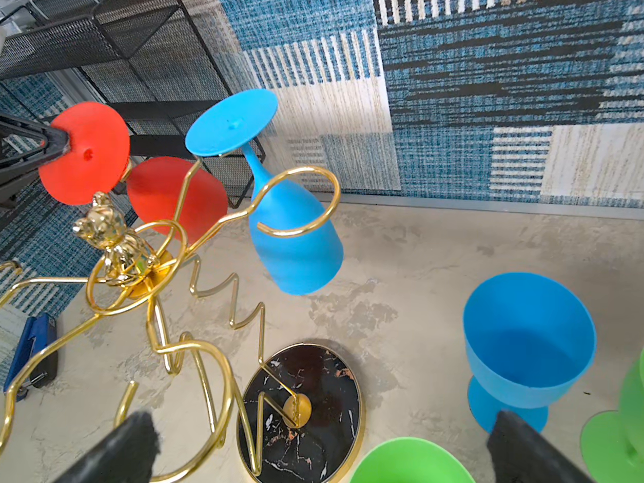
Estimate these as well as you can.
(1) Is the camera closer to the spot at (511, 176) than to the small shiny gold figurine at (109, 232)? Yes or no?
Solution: no
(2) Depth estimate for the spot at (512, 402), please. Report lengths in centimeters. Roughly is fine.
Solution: 26
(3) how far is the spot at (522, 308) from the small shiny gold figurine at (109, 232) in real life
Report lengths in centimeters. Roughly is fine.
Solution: 30
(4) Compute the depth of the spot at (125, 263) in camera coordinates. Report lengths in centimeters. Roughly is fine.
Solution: 20
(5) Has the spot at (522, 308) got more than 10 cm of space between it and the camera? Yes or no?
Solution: yes
